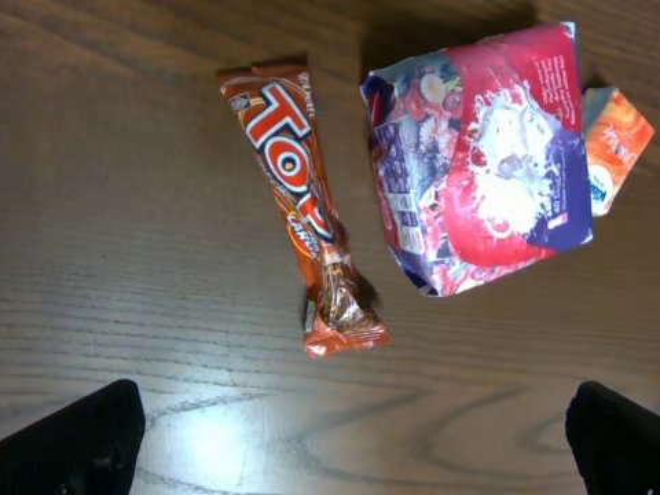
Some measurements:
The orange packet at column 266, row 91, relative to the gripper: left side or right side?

left

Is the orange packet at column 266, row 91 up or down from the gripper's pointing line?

up

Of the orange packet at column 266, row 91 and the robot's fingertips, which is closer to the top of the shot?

the orange packet at column 266, row 91

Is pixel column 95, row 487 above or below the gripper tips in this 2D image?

below

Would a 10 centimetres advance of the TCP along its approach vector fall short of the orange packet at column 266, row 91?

yes

